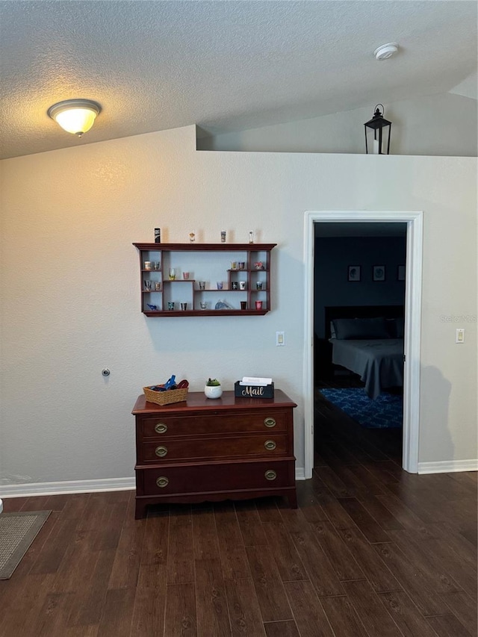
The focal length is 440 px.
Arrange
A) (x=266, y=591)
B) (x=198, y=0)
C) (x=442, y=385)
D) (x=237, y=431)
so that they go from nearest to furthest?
(x=198, y=0) < (x=266, y=591) < (x=237, y=431) < (x=442, y=385)

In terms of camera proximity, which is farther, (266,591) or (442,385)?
(442,385)

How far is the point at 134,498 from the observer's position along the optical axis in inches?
130

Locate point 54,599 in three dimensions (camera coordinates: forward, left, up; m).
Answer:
(2.20, 0.92, -1.41)

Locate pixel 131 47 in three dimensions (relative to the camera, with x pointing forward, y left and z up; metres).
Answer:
(2.17, 0.53, 1.34)

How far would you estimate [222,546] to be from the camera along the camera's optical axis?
264 centimetres

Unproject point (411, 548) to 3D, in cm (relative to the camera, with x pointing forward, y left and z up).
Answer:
(261, -102, -136)

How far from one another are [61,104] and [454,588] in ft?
11.2

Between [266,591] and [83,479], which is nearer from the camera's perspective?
[266,591]

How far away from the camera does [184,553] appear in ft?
8.44

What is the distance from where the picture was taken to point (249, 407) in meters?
3.07

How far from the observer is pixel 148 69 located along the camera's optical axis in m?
2.42

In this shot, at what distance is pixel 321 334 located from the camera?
8000mm

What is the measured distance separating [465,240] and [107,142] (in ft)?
9.70

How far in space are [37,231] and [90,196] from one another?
18.5 inches

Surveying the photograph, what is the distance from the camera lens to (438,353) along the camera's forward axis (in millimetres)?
3662

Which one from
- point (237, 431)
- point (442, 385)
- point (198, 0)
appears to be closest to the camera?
point (198, 0)

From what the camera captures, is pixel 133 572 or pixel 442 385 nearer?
pixel 133 572

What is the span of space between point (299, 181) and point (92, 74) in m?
1.70

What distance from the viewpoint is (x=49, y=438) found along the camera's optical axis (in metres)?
3.36

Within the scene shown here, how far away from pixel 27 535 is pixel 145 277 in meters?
1.88

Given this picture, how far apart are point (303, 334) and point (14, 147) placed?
2.51 metres

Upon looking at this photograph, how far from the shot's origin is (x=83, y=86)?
2459 millimetres
